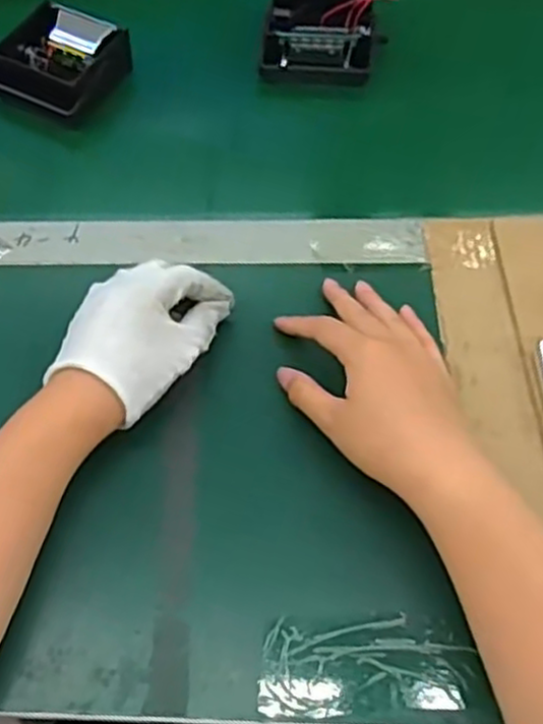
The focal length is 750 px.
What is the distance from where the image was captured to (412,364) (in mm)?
437

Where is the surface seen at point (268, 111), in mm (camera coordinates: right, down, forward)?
(-9, -314, 969)

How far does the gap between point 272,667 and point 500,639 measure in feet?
0.379

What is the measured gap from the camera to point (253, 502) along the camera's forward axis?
432mm

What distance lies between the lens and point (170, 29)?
87.7 cm

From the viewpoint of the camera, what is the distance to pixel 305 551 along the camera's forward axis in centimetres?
42.3

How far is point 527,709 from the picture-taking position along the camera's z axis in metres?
0.363

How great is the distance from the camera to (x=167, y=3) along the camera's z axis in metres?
0.844

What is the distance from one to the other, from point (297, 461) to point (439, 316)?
0.149 metres

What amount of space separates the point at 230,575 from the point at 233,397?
113mm

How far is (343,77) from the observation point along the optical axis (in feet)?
2.111

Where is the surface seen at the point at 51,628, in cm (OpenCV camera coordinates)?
(-12.3, 14.9, 39.8)

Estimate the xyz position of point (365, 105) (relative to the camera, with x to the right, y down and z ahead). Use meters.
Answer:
(0.108, -0.308, 0.944)

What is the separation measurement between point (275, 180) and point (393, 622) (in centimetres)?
74.5

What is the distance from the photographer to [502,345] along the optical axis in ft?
1.657

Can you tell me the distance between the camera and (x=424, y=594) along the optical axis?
415 millimetres

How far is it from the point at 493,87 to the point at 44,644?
2.540 feet

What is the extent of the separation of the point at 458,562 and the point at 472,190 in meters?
0.671
